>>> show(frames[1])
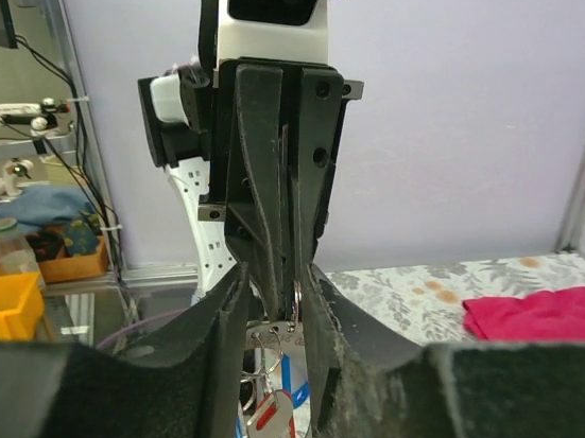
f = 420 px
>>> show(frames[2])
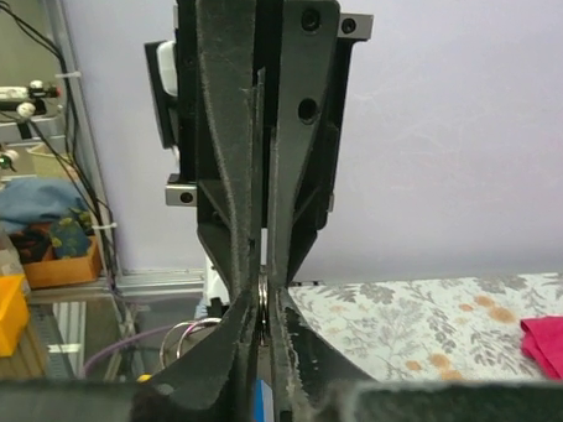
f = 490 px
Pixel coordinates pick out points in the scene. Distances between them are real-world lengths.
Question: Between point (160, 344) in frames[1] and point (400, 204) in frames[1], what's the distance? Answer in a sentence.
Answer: I get 870 mm.

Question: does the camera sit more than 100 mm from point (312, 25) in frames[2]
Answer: yes

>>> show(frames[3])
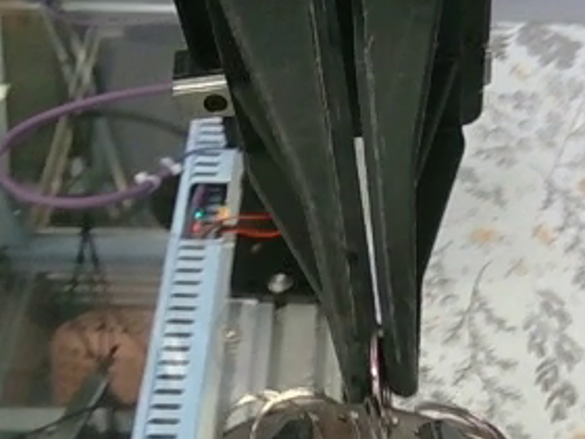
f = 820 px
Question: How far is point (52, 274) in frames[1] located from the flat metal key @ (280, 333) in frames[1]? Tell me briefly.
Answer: Approximately 830 mm.

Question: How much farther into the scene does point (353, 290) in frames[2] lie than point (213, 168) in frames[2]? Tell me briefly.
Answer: 635 mm, approximately.

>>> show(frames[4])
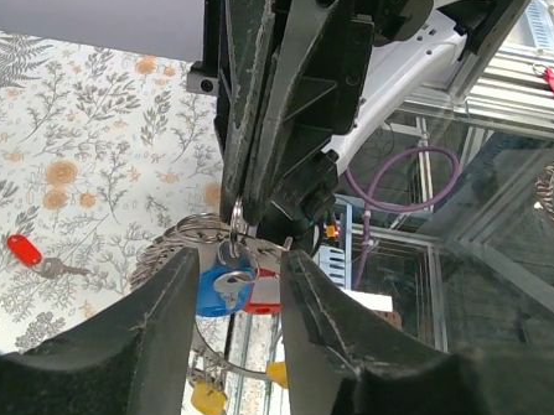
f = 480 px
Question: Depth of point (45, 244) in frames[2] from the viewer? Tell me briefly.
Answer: About 901 mm.

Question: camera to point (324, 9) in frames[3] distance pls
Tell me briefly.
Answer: Roughly 150 mm from the viewpoint.

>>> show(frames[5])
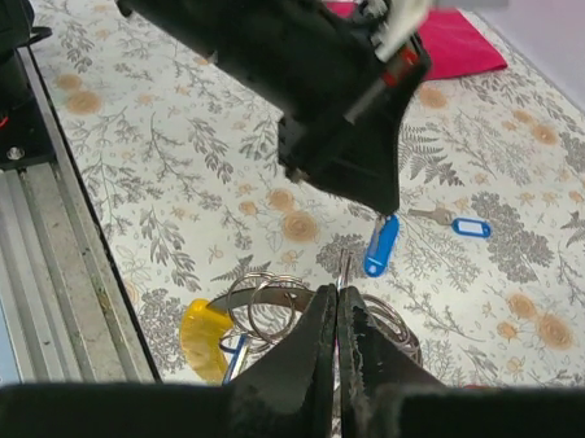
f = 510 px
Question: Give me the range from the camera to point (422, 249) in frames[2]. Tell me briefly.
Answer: Roughly 915 mm.

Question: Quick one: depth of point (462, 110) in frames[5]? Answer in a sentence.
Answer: It's about 706 mm away.

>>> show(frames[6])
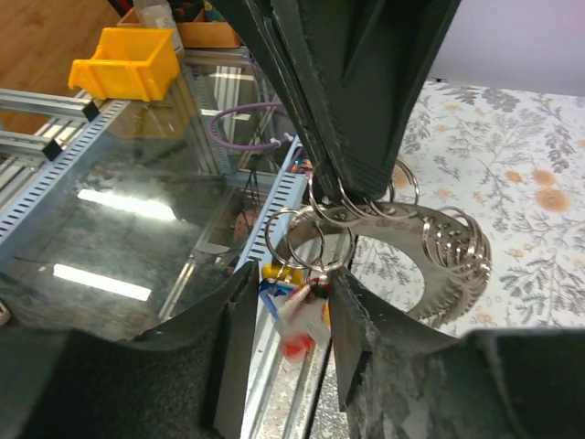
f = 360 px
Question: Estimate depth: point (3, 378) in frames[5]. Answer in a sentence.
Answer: I'd estimate 410 mm.

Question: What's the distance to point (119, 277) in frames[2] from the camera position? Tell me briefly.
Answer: Maybe 894 mm.

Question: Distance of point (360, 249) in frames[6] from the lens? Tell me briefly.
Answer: 441 mm from the camera.

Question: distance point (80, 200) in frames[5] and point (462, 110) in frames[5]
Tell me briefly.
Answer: About 504 mm.

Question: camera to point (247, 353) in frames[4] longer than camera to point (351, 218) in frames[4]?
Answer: no

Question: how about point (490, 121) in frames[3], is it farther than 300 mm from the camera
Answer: yes

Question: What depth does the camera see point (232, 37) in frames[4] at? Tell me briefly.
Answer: Depth: 160 mm.

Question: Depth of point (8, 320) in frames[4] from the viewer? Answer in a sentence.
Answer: I'd say 492 mm.

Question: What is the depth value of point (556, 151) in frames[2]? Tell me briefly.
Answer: Approximately 845 mm.

